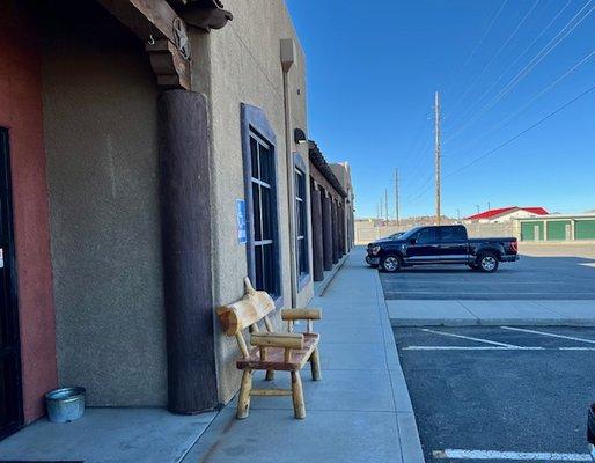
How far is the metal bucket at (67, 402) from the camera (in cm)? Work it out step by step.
Opposite edges: (45, 404), (85, 404)
Physical span ≈ 33.2 cm
Apparent span = 85 - 45 = 40 px
Focal length ≈ 490 px
Depth = focal length × physical span / apparent span = 490 × 33.2 / 40 = 406.7 cm
